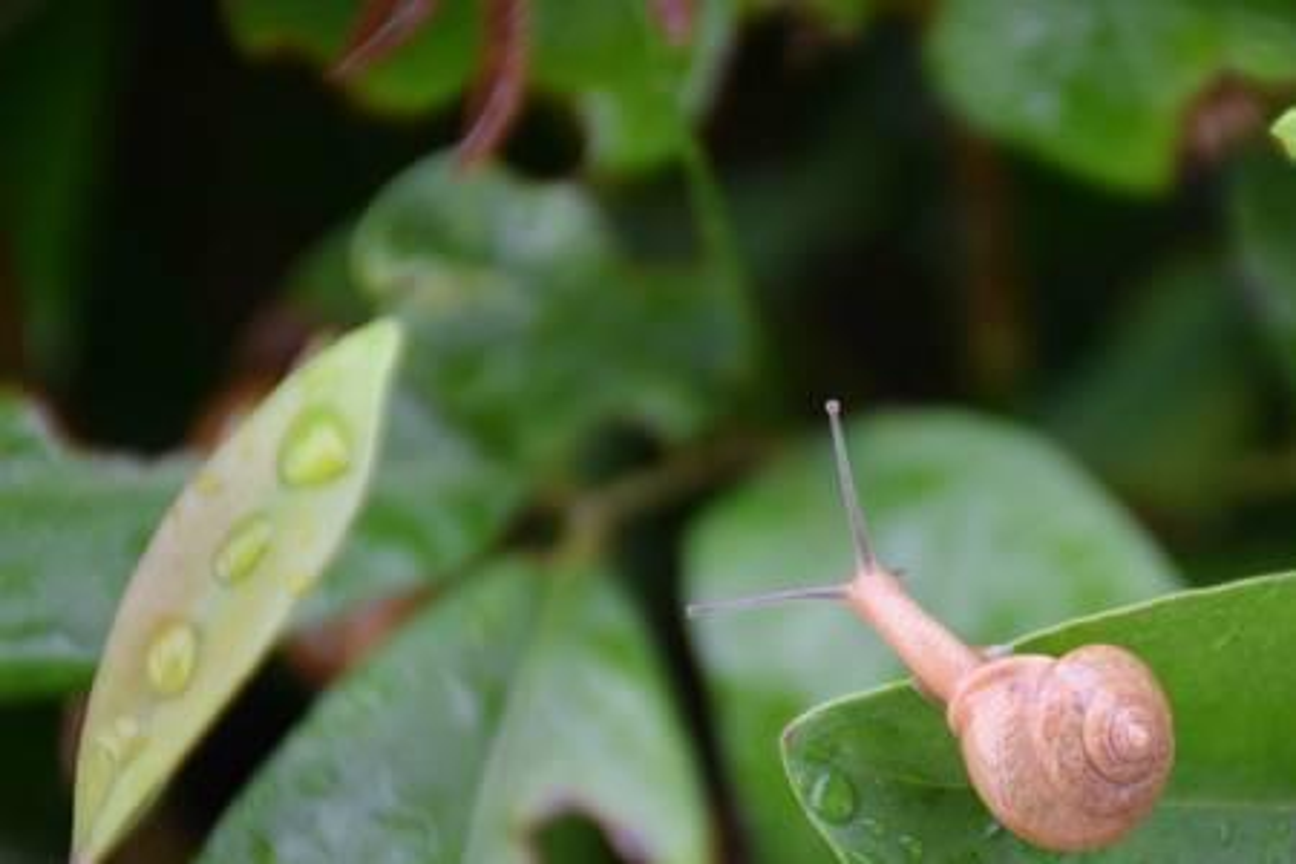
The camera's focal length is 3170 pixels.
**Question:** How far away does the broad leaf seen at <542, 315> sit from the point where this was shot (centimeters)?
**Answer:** ~25.2 centimeters

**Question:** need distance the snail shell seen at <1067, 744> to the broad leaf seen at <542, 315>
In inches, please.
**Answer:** ~3.2 inches

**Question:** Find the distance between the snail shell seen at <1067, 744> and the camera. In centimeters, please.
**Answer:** ~18.3 centimeters

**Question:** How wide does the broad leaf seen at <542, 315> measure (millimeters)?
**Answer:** ~21 millimeters

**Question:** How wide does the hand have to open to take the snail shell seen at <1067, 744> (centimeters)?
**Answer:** ~1.3 centimeters

